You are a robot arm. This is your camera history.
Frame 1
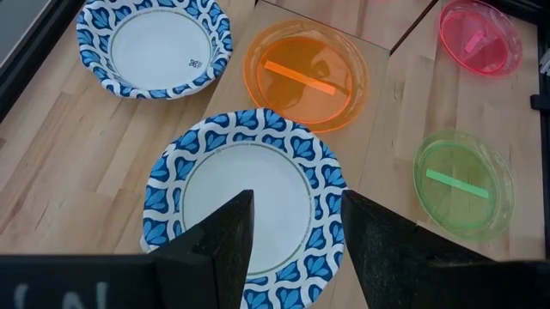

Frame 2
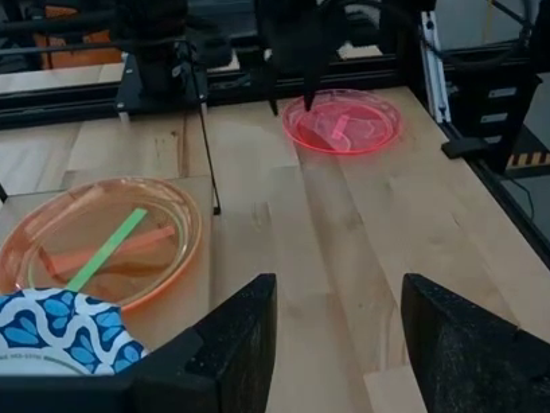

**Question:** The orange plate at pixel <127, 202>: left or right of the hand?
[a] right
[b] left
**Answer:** b

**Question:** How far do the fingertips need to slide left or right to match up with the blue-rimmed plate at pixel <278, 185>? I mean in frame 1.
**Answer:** Left 0.9 cm

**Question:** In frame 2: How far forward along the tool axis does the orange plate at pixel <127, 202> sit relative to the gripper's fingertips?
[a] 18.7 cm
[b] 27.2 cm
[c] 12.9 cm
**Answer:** b

